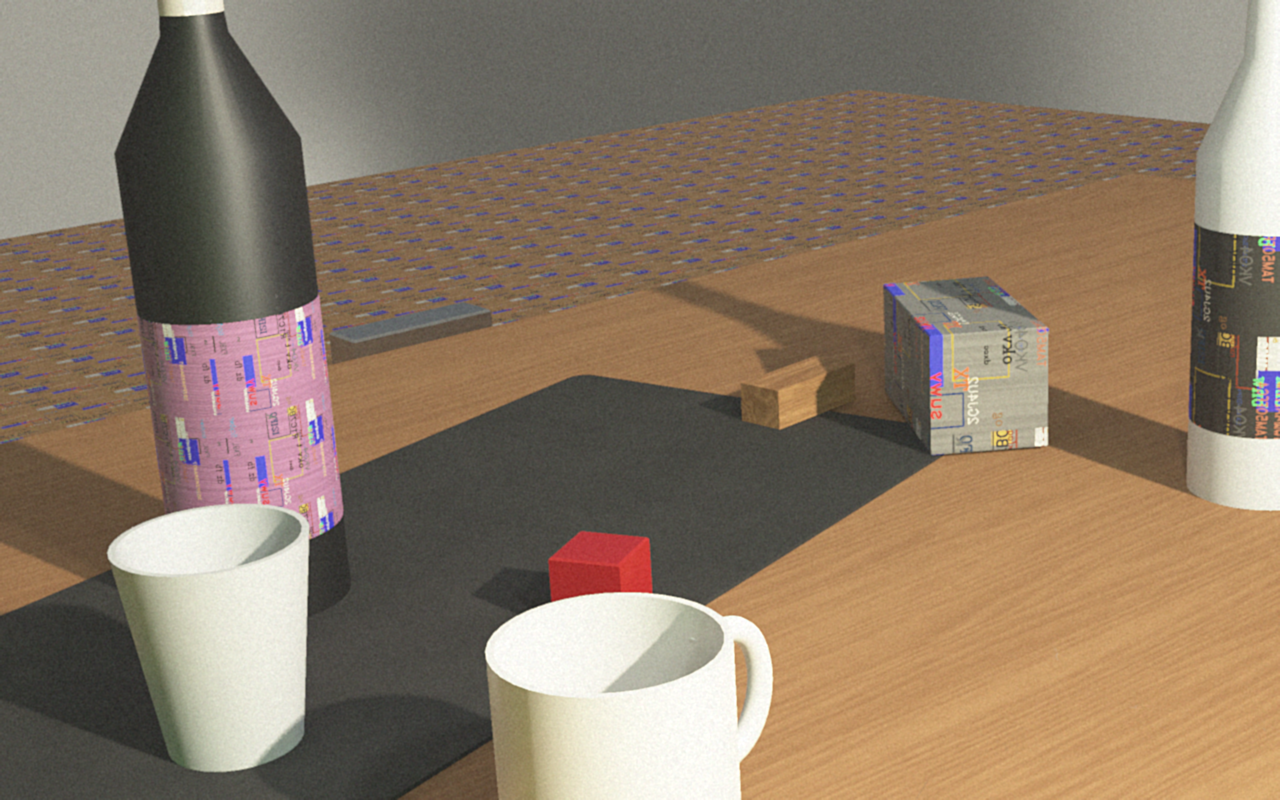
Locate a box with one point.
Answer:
(966, 365)

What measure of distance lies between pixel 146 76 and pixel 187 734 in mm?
309

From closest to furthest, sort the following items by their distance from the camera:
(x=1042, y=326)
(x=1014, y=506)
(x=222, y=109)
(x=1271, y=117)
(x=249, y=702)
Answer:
(x=249, y=702) → (x=222, y=109) → (x=1271, y=117) → (x=1014, y=506) → (x=1042, y=326)

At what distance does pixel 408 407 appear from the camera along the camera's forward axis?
49.53 inches

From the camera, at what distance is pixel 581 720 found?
0.616 m

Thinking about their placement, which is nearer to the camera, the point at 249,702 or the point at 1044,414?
the point at 249,702

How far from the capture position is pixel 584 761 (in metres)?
0.621

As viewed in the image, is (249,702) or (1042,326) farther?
(1042,326)

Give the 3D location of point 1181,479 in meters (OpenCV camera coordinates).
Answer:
(0.306, 0.045, 1.036)

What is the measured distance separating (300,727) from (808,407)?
1.586ft

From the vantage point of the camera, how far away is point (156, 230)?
85.1 centimetres

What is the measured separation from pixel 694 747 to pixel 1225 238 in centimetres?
47.8

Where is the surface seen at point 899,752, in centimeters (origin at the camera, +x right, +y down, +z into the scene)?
(10.6, 14.4, 75.1)

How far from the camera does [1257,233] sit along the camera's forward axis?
0.942 metres

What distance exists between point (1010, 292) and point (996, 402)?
0.399m

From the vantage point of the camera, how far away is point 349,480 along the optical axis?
1.111 meters

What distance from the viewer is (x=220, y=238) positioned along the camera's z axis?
849 millimetres

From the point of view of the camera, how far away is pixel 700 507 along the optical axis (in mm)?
1031

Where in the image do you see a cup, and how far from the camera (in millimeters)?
(220, 629), 737 millimeters
